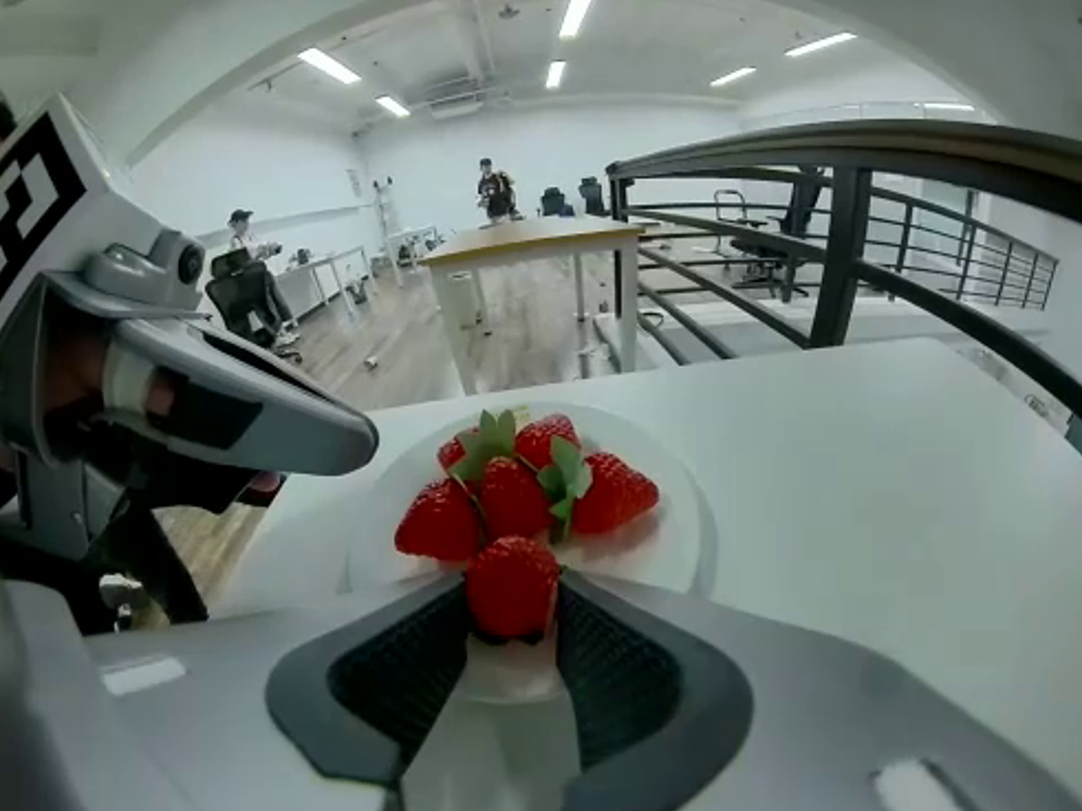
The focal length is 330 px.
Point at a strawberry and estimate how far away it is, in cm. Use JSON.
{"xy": [620, 494], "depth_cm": 12.2}
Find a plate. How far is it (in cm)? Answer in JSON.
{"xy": [655, 549], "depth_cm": 11.4}
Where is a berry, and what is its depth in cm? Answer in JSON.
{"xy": [439, 525], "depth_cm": 12.1}
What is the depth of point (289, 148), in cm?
333.3
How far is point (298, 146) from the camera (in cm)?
349.8
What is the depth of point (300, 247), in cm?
395.4
